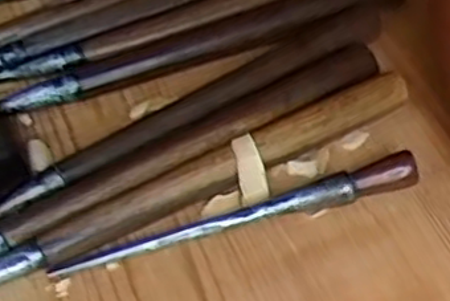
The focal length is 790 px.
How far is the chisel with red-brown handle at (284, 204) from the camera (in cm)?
30.6
